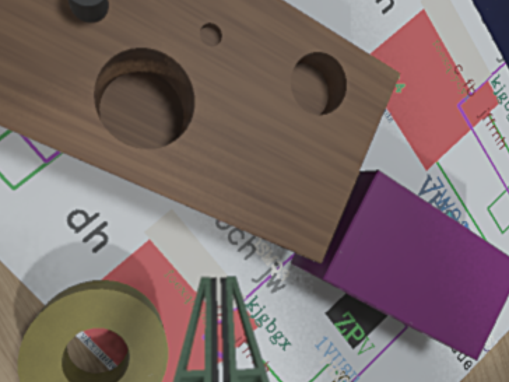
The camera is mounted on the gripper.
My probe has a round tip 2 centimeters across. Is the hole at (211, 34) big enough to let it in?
no
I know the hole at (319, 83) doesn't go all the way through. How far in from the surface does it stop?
~2 centimeters
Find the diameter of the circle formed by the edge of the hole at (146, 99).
~4 centimeters
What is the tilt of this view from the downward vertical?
~19°
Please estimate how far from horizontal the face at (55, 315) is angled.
~1°
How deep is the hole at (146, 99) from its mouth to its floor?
~3 centimeters
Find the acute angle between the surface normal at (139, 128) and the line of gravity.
~0°
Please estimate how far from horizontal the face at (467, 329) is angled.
~0°
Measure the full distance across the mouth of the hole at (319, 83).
~3 centimeters
